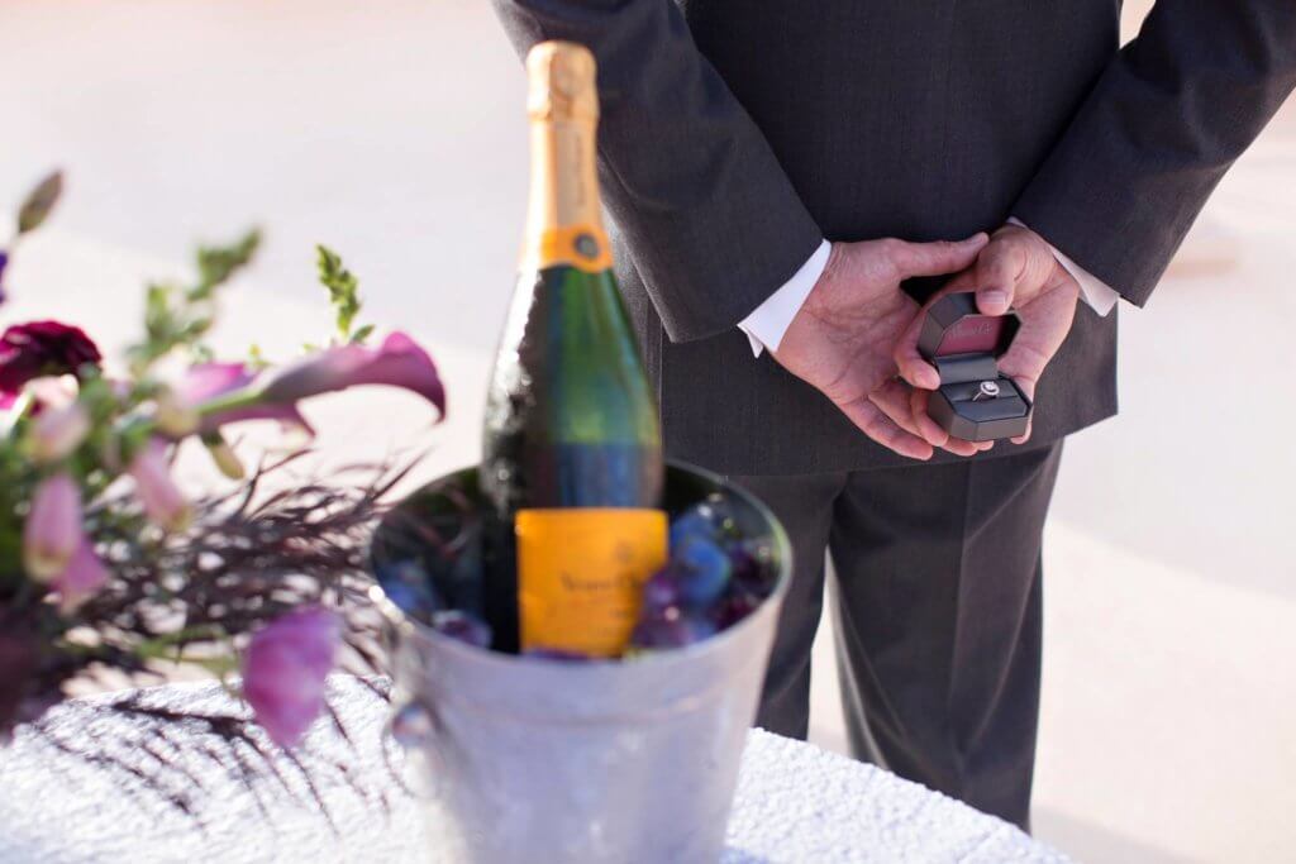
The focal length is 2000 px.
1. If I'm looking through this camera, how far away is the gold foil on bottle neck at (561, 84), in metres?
1.010 m
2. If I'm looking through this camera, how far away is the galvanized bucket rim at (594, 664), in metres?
0.928 m
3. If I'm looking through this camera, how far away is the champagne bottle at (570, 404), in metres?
1.067 m
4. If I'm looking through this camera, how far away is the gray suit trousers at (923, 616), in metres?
1.801 m
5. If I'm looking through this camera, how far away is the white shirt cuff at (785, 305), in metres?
1.501 m
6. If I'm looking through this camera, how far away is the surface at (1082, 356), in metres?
1.668 m
